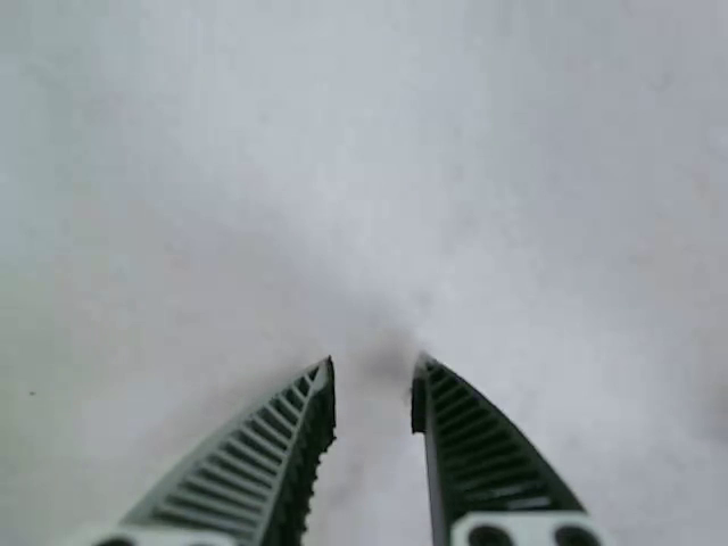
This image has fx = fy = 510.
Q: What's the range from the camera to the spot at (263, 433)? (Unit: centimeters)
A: ~11.9 centimeters
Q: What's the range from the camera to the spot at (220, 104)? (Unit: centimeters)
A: ~12.7 centimeters
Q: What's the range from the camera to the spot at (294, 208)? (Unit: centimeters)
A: ~13.3 centimeters
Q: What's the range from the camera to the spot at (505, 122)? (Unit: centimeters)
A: ~13.0 centimeters
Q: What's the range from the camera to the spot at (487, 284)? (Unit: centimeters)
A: ~13.6 centimeters
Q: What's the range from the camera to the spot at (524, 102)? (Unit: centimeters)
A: ~13.0 centimeters
